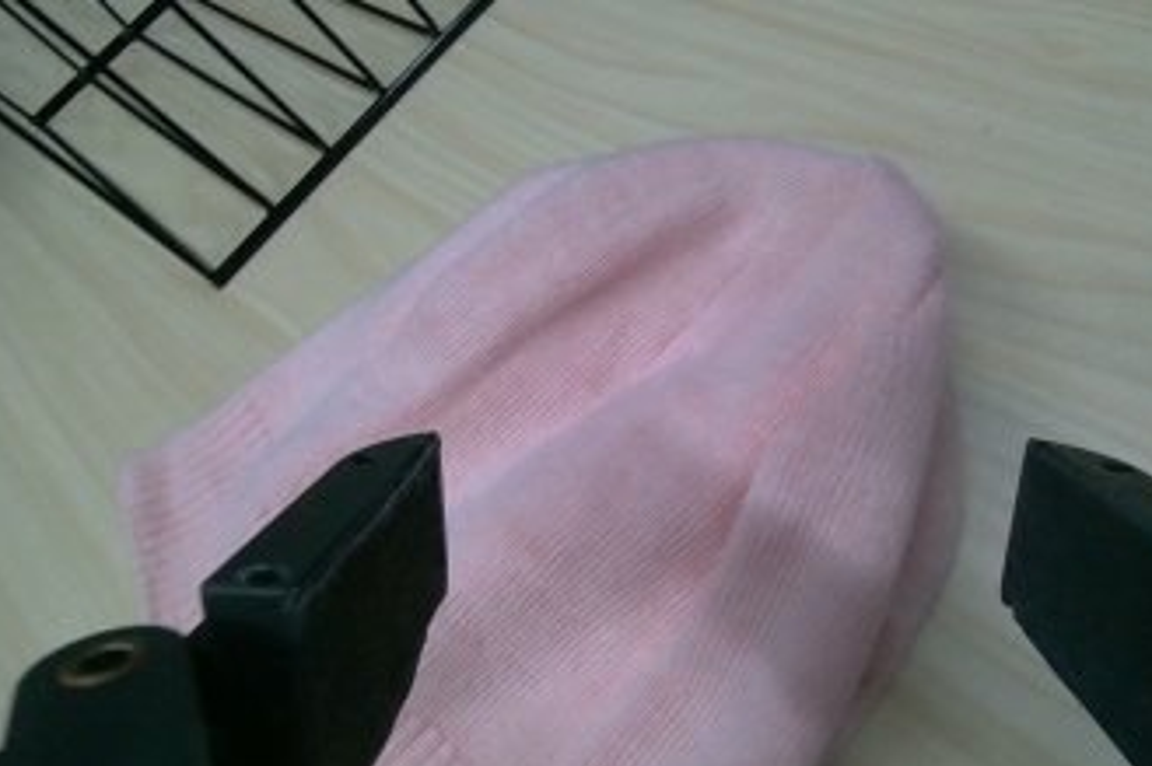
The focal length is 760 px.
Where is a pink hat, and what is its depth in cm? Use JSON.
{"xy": [660, 341], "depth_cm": 18.5}
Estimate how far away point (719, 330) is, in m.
0.177
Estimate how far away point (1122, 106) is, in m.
0.201
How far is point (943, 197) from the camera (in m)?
0.206
